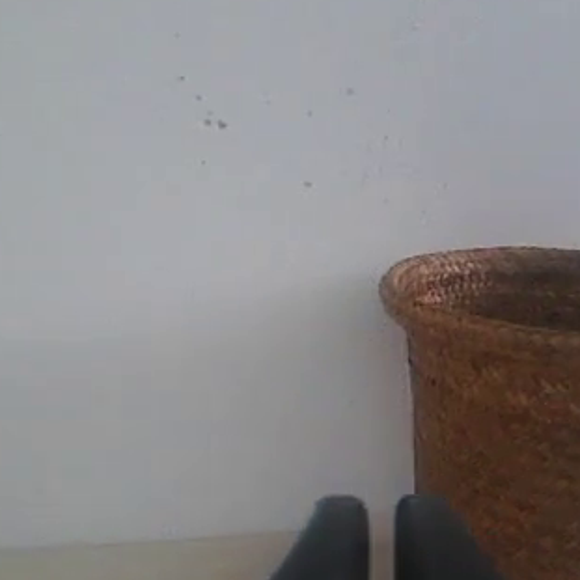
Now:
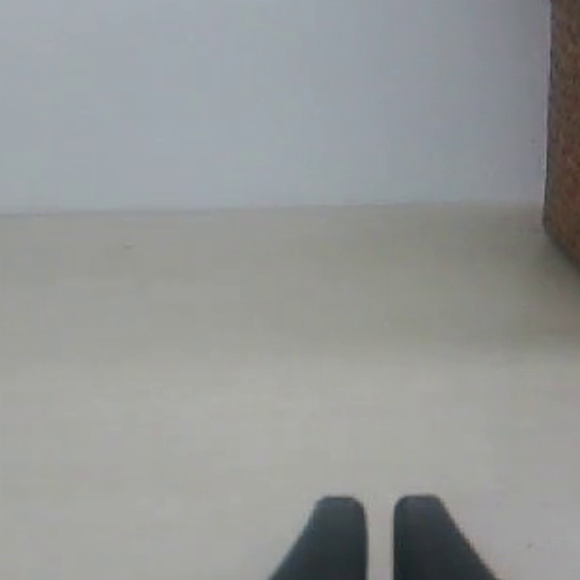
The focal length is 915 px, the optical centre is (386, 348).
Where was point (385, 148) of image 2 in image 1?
[267, 485]
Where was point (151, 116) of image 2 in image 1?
[42, 463]
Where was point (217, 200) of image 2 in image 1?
[101, 538]
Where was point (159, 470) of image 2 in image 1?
out of view
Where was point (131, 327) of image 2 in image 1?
out of view
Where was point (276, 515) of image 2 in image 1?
out of view
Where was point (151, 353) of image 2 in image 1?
out of view
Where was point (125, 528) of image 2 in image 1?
out of view
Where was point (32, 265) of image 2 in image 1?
out of view
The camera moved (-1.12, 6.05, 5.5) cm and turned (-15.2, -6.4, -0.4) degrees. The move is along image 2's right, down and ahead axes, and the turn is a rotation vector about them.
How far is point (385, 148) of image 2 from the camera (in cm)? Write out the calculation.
Same point in image 1: (267, 485)
Lens distortion: small
Without the rotation = (267, 485) rotated by (15.2, 6.4, 0.4) degrees = (371, 240)
Shift in y = 240 - 148 = 92 px
Pixels from centre = 240 - 348 = -108 px
Depth = (focal length * move down - pixels from centre * move ahead) / shift = (915 * 6.05 - (-108) * 5.5) / 92 = (5535.75 - (-594)) / 92 = 6129.75 / 92 = 66.6 cm
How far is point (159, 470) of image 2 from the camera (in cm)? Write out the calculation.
Same point in image 1: out of view, so can't triangulate
Depth ≈ 42.4 cm
